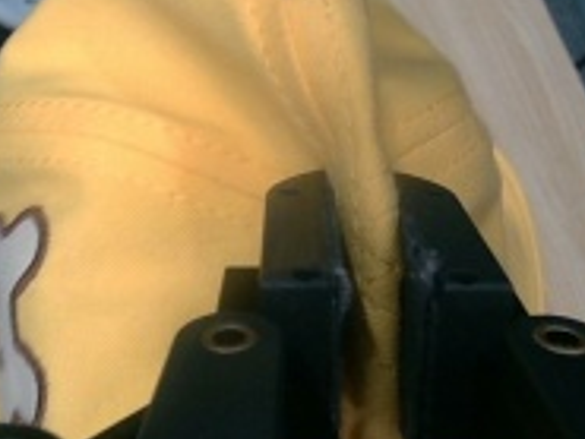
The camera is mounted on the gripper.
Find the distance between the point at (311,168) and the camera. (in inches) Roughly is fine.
5 in.

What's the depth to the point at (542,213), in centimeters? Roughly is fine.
47 cm.

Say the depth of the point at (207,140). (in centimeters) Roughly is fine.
12 cm.

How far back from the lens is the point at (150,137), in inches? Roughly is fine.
5 in.

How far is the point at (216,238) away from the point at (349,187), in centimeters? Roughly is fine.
3 cm.

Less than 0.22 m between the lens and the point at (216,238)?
Yes.

